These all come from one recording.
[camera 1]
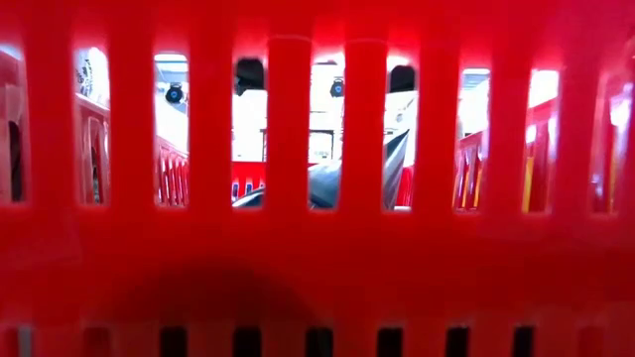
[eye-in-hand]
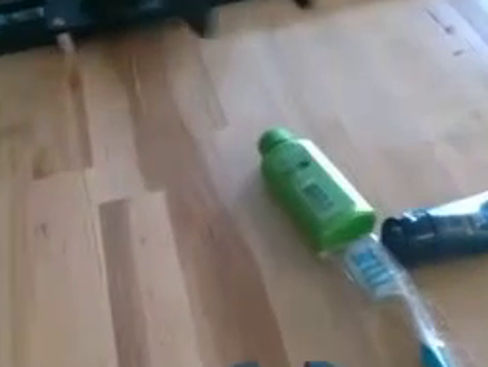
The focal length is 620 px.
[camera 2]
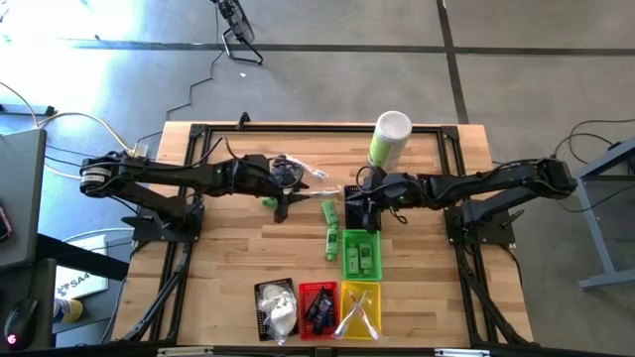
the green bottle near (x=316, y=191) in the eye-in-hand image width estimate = 39 mm
